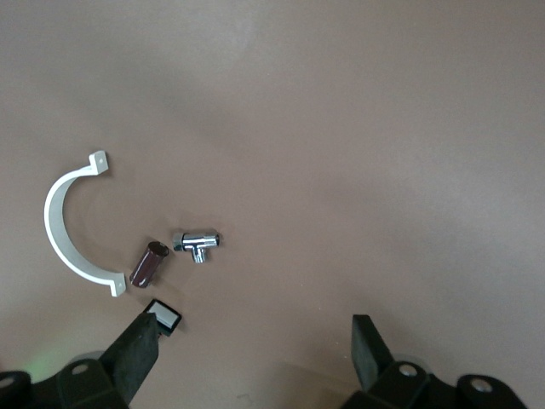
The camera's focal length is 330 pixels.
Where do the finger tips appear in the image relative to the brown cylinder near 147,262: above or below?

Below.

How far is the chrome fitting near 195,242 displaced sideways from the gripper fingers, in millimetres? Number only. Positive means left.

+93

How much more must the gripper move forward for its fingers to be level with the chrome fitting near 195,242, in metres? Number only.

0.26

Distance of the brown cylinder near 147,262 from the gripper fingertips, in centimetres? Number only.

31

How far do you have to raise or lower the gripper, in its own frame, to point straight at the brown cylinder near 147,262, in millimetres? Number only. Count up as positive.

-34

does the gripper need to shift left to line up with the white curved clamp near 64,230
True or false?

True.

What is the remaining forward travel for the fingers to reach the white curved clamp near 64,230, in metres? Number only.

0.30

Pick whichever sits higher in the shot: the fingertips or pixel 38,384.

The fingertips.

